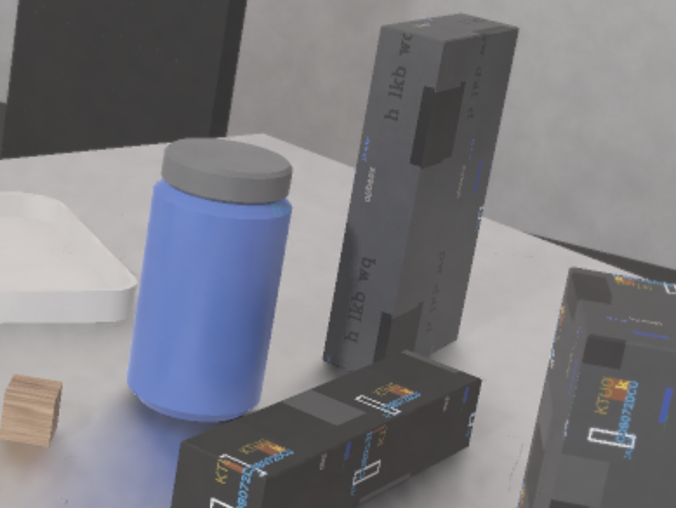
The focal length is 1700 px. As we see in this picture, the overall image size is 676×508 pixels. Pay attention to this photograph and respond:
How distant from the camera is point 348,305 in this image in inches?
34.18

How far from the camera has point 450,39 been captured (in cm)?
82.4

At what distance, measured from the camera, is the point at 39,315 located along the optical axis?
0.864 meters

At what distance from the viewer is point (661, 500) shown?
47.6 cm

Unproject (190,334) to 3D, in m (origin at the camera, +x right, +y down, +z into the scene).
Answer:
(-0.066, 0.036, 0.762)

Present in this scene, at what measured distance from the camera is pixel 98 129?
2417 millimetres

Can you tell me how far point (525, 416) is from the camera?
85.7cm

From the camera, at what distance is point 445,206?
0.876 metres

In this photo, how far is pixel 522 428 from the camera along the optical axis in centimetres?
84.1

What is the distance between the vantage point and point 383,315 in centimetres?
85.9
